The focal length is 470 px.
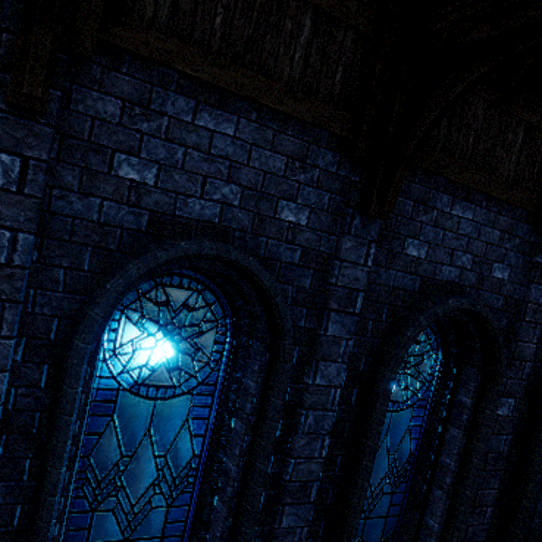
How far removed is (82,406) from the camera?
341 cm

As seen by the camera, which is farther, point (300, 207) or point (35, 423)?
point (300, 207)

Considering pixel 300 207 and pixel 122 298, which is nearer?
pixel 122 298

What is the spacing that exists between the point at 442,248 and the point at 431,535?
3510mm

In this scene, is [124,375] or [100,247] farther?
[124,375]

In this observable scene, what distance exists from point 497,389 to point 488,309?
3.07ft

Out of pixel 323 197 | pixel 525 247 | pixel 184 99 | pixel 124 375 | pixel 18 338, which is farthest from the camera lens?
pixel 525 247

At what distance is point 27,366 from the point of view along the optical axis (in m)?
3.23

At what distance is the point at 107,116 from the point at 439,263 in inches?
145

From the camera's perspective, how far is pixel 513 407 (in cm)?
618

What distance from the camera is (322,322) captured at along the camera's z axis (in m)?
4.46

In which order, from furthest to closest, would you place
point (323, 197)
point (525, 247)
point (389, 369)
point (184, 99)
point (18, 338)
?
point (525, 247), point (389, 369), point (323, 197), point (184, 99), point (18, 338)

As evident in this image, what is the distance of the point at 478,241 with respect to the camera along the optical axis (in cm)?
549

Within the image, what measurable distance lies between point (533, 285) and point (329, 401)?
3174mm

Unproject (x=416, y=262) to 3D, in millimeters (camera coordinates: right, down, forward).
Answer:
(1498, -88, 5050)

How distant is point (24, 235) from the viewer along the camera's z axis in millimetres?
3059

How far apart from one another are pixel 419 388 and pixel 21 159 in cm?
505

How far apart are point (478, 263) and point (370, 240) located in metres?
1.69

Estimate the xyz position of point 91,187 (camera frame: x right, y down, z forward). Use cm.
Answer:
(-130, -60, 331)

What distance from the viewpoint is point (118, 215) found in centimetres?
343

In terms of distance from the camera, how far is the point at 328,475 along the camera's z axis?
4.84m

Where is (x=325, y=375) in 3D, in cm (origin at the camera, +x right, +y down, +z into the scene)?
(51, 101, 455)

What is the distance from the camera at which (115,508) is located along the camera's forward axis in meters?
4.12
